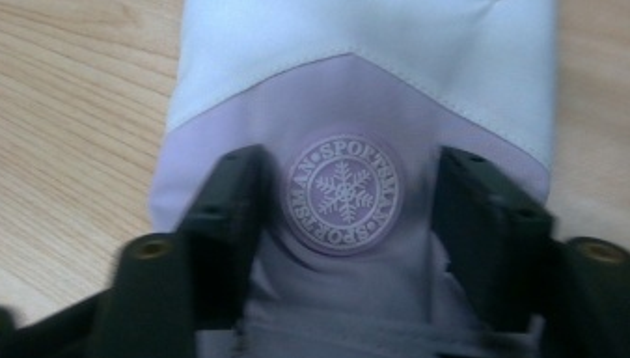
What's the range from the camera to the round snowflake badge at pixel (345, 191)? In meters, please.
0.096 m
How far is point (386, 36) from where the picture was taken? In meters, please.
0.103 m
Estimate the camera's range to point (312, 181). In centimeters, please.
9.5 cm
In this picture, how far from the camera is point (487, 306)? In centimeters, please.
7.6 cm
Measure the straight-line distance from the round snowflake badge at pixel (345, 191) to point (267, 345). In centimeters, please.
4.0 cm
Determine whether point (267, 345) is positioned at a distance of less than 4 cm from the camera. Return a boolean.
False
